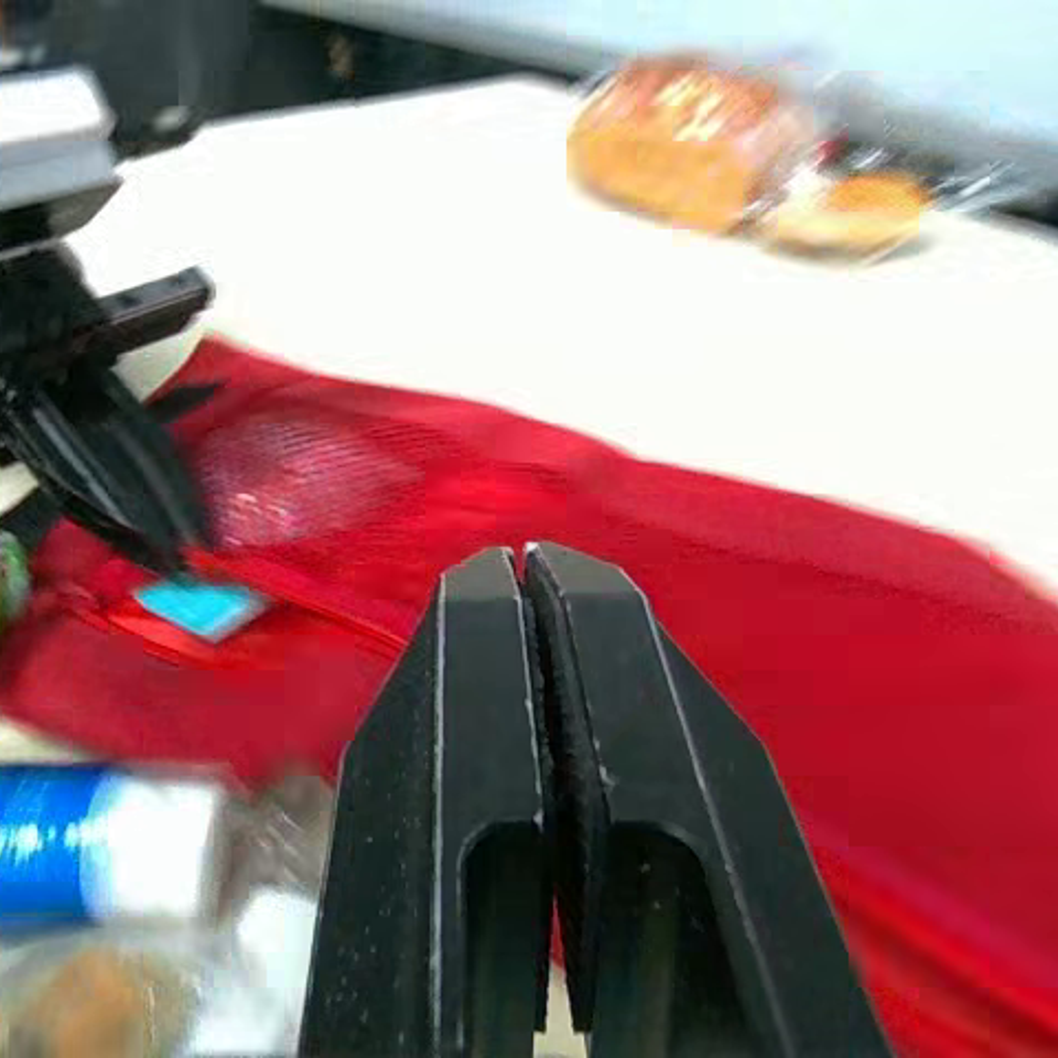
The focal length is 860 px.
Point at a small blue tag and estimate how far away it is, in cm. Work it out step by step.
Position in the image: (199, 607)
Edge pixels: (134, 600), (254, 619)
Span in pixels = sqrt((254 - 134)^2 + (619 - 600)^2) = 121 px
Actual span: about 3.2 cm
Distance from the camera = focal length * actual span / span in pixels = 860 * 3.2 / 121 = 22.7 cm
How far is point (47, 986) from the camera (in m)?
0.149
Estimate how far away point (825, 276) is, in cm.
45.6
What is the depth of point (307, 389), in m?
0.293
